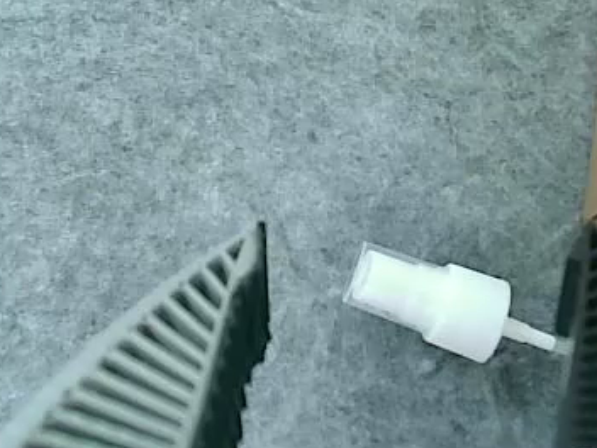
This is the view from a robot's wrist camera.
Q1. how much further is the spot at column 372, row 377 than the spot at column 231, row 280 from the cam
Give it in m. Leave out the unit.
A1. 0.085

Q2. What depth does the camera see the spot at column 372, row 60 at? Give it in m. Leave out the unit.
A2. 0.229

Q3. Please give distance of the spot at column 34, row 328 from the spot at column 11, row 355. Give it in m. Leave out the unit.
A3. 0.009

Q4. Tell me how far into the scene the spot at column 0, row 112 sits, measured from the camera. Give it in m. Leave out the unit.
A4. 0.227

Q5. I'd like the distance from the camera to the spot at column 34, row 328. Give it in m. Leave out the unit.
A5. 0.209

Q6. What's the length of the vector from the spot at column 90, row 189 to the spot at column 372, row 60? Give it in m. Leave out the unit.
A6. 0.090

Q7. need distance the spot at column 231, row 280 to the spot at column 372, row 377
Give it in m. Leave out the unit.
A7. 0.095

